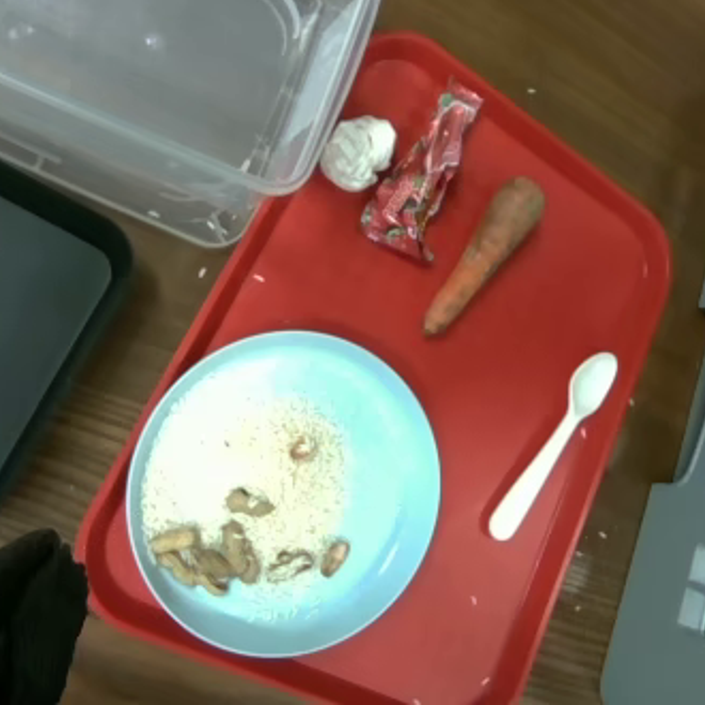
**Must the jaws be moved left so they line up with the pale blue plate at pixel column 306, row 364?**
Yes.

**camera to the pale blue plate distance pls
Give it in cm. Tell me briefly.**
41.8 cm.

